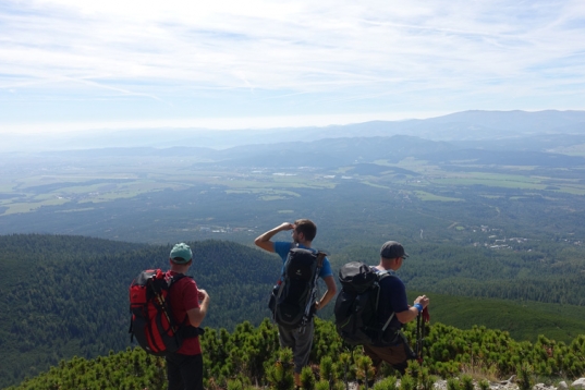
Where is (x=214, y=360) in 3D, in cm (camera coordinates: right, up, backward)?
(-205, -436, -1051)

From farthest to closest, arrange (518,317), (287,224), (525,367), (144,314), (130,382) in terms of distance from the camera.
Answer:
(518,317) > (130,382) > (287,224) > (144,314) > (525,367)

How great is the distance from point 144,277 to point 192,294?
0.70 metres

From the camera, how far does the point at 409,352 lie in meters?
6.10

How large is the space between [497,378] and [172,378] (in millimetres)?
6823

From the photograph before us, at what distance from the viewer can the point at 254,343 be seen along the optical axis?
970cm

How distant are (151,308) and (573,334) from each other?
83.6 meters

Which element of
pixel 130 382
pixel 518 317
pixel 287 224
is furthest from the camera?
pixel 518 317

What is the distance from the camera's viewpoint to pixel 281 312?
6377mm

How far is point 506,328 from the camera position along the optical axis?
72325 millimetres

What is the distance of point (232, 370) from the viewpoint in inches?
383

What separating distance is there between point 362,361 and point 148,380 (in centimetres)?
705

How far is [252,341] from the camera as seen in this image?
979 cm

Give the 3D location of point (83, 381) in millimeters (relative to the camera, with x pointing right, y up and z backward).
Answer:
(-5690, -5129, -11040)

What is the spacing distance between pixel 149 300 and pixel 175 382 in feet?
5.78

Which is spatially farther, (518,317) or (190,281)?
(518,317)

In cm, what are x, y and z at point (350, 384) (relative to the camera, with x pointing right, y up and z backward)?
(124, -407, -845)

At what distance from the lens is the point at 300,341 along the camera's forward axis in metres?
6.71

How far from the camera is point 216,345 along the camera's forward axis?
1077 centimetres

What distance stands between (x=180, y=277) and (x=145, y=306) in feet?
1.97

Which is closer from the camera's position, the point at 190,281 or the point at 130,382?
the point at 190,281

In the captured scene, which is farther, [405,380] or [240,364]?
[240,364]

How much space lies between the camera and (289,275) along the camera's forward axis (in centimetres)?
622
